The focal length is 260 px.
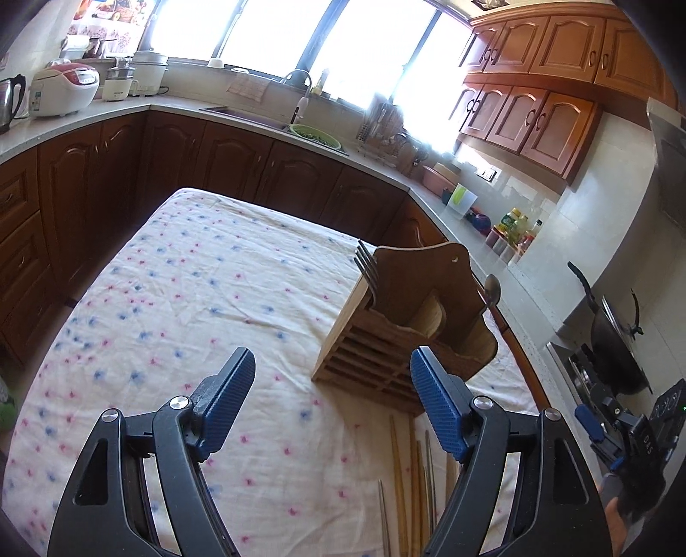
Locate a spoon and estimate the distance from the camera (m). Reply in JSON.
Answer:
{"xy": [492, 291], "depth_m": 0.255}

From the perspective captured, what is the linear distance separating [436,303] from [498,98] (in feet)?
5.199

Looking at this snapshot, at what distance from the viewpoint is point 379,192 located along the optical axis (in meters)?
1.280

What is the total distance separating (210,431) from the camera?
0.067m

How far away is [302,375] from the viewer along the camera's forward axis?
0.892 ft

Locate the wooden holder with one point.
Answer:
[398, 325]

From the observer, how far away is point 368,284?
0.204 m

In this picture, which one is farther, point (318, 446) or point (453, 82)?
point (453, 82)

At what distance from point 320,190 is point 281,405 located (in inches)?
46.26

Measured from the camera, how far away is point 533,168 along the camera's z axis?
0.898 meters

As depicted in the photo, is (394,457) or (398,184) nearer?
(394,457)

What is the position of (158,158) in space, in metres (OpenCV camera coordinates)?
(-0.884, -0.634, 1.051)

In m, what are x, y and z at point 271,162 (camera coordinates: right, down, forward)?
(-0.280, -0.565, 1.152)

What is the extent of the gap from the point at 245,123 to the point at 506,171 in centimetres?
149.5

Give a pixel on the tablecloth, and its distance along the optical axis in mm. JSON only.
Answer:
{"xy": [193, 300], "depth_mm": 282}

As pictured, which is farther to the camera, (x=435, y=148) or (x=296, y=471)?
(x=435, y=148)

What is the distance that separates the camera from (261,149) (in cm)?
110.7

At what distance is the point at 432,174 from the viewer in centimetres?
153.8

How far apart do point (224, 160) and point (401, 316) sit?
1204 millimetres

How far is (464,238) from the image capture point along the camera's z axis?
918 mm
